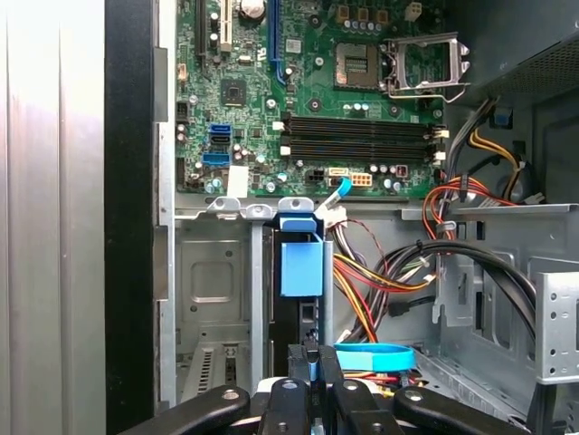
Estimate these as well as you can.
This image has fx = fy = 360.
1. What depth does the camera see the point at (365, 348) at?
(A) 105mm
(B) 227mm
B
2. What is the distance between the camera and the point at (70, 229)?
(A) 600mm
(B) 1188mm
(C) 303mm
C
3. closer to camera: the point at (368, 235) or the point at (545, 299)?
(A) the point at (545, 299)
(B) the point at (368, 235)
A
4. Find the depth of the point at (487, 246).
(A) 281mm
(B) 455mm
A
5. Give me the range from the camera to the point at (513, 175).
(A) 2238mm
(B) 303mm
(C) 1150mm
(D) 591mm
B
